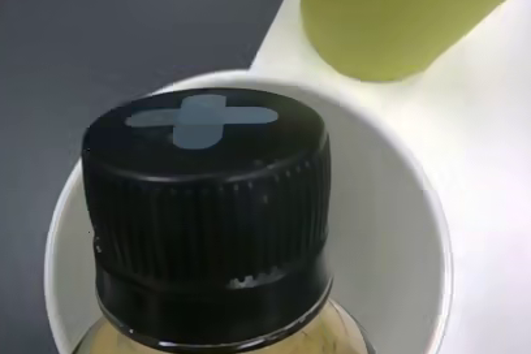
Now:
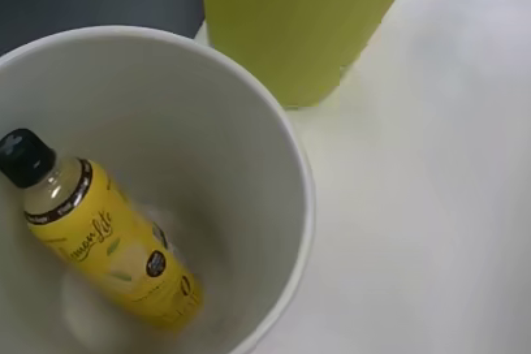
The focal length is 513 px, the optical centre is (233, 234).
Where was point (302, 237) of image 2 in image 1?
[433, 305]
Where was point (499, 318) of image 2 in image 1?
out of view
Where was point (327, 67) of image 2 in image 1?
[437, 45]
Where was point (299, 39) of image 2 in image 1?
[414, 26]
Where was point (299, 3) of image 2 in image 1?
out of view
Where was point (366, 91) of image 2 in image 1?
[472, 57]
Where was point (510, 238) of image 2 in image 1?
out of view
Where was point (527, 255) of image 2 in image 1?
out of view
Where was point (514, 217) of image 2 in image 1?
out of view
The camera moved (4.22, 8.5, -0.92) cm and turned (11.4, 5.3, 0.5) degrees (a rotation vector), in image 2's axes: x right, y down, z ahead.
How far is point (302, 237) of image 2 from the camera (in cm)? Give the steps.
In image 1: (433, 305)
Lens distortion: small
With the camera's turn undone = (433, 305) rotated by (-11.4, -5.3, -0.5) degrees = (389, 408)
Parallax in y = 408 − 237 = 171 px
Pixels from centre = 408 − 234 = 174 px
Depth = (focal length × move down − pixels from centre × move ahead) / parallax = (513 × 8.5 − 174 × (-0.92)) / 171 = (4360.5 − (-160.08)) / 171 = 4520.58 / 171 = 26.4 cm
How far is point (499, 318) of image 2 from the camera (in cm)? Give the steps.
In image 1: out of view, so can't triangulate
Depth by eye ≈ 49.8 cm
